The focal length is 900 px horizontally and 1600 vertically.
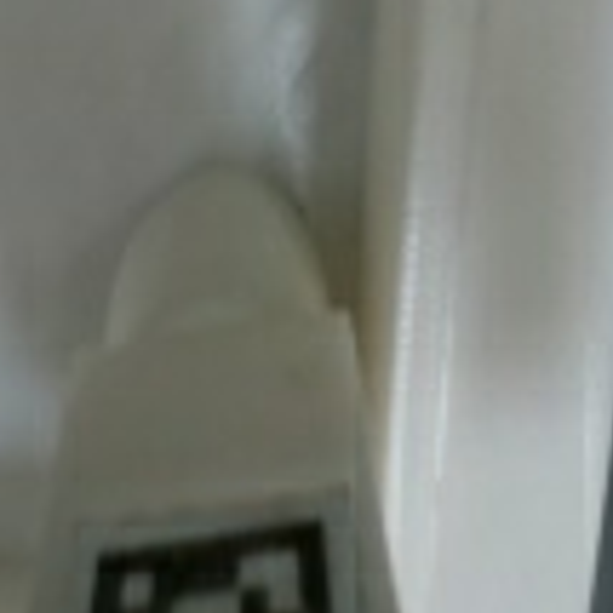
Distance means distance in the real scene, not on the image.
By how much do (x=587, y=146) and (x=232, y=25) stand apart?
0.046m

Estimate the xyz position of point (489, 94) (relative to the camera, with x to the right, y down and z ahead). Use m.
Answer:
(0.020, -0.013, 0.099)

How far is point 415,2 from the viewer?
10.0 centimetres

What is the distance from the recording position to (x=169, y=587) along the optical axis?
76 mm

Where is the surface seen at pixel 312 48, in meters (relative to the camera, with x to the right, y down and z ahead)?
(0.001, -0.020, 0.121)

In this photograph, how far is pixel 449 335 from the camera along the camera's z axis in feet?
0.346

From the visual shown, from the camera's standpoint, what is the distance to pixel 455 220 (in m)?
0.102

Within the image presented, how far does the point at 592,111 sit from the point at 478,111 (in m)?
0.013

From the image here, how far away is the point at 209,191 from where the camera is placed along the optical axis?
120 mm

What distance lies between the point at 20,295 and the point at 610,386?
0.256 feet

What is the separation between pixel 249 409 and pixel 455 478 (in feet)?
0.099

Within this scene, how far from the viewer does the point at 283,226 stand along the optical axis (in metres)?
0.121

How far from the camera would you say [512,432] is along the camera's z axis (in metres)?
0.109

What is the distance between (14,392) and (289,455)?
0.056 m

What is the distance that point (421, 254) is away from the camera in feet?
0.335

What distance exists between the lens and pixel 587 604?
0.116m

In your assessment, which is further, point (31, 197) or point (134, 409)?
point (31, 197)

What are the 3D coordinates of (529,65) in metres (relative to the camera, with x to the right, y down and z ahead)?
(0.024, -0.015, 0.099)

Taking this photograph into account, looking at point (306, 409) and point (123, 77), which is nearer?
point (306, 409)

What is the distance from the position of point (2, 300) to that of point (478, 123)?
0.067 m
